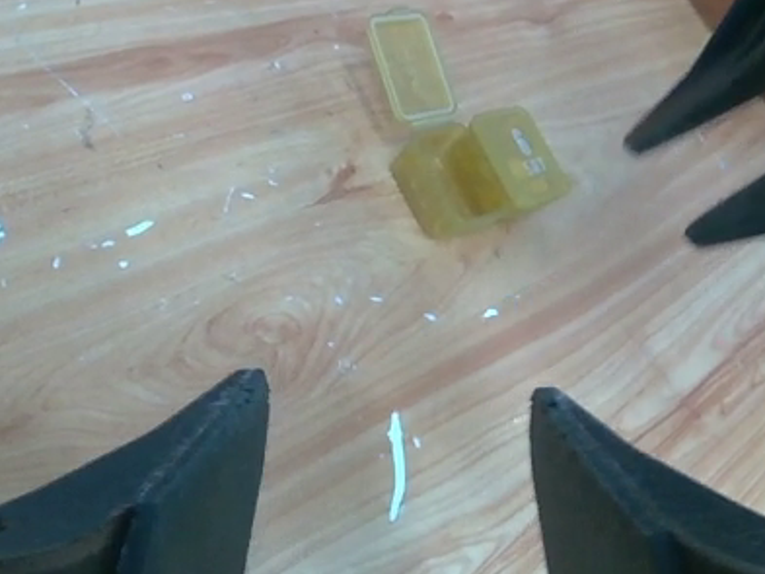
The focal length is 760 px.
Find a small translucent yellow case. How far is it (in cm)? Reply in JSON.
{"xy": [487, 172], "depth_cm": 28.0}
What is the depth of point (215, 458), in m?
0.110
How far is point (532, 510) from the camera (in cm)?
25.5
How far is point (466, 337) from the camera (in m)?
0.270
